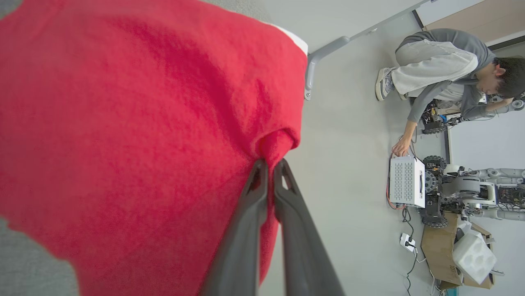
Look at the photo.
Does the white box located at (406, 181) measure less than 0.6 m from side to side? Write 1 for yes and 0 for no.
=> 1
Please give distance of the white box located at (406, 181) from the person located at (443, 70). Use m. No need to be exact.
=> ~0.8 m
